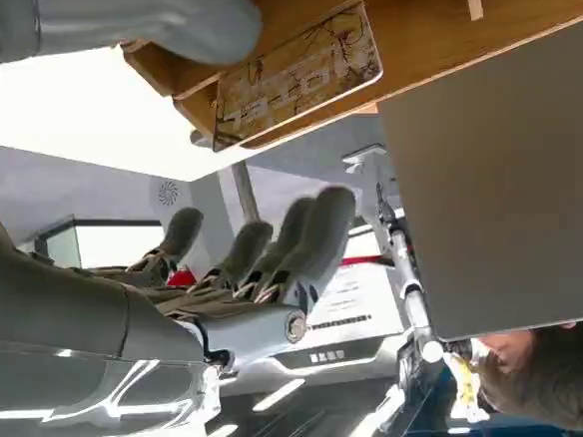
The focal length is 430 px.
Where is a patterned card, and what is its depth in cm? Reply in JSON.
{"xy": [299, 72], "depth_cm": 13.0}
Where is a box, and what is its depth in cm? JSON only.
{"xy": [539, 178], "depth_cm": 24.8}
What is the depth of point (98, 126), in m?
0.436
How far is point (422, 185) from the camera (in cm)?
28.4
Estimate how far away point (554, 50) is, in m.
0.268
